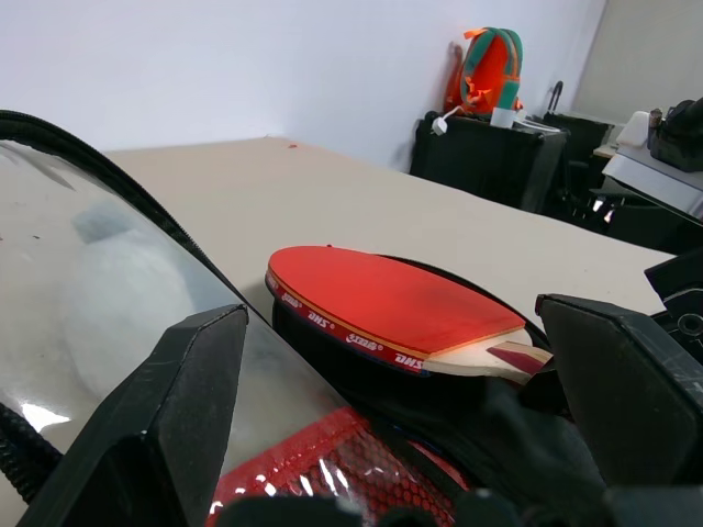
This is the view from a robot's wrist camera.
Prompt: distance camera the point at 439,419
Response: 8.0 inches

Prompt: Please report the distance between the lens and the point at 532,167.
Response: 41.5 inches

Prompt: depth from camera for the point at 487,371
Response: 6.9 inches

